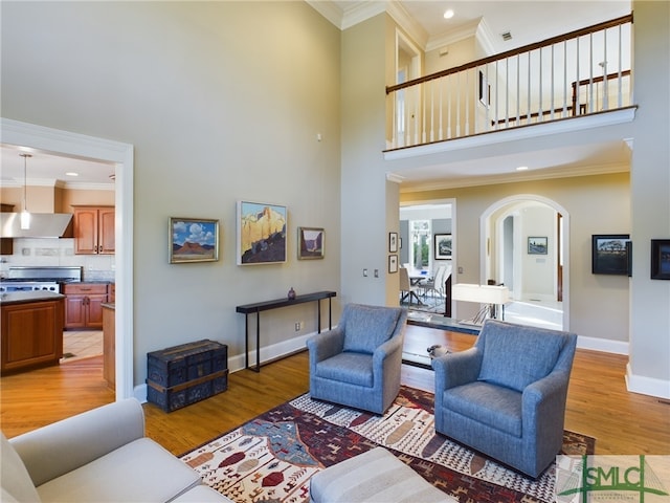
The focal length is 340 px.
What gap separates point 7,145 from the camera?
2.51 m

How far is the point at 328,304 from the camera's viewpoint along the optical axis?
563 cm

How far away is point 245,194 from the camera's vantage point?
4262 millimetres

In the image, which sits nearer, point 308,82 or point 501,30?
point 308,82

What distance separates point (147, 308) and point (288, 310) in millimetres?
2027

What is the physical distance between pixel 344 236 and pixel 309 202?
0.93 m

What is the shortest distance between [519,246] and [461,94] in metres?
6.00

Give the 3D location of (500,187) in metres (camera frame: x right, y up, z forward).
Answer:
(2.98, 1.16, 6.03)

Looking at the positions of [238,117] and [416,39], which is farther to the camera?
[416,39]

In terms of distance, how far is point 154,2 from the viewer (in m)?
3.32

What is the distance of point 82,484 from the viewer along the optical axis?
4.84 ft

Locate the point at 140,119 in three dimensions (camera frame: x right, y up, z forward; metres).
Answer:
(-1.90, 1.28, 3.27)

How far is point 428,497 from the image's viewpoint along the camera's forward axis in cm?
149

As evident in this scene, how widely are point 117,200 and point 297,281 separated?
2.58m

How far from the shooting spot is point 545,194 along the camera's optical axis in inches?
218

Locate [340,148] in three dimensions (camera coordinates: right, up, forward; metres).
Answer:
(0.10, 1.78, 5.79)

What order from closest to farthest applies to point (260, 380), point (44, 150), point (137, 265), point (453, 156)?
point (44, 150)
point (137, 265)
point (260, 380)
point (453, 156)

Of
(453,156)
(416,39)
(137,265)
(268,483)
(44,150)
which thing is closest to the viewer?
(268,483)

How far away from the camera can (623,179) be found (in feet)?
16.2

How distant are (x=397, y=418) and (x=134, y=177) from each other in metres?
3.32

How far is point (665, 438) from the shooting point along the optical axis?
8.89ft

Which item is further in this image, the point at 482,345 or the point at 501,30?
the point at 501,30

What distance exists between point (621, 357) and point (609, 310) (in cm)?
68
